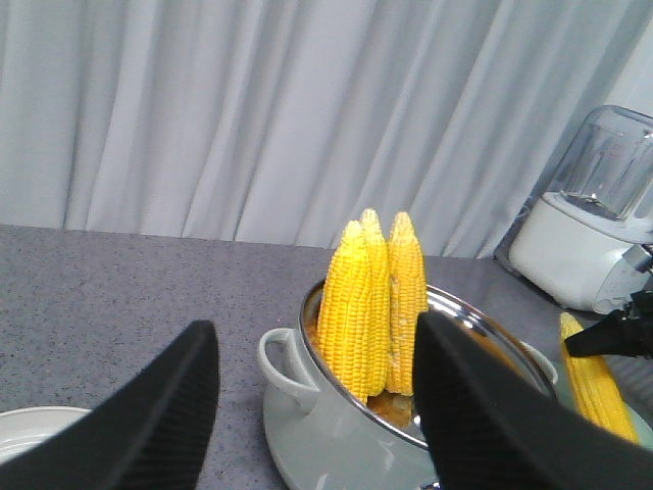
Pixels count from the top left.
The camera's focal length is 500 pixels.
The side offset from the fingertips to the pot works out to 0.6 inches to the right.
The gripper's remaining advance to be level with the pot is 7.4 inches.
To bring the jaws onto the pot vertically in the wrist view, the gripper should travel 8.5 inches down.
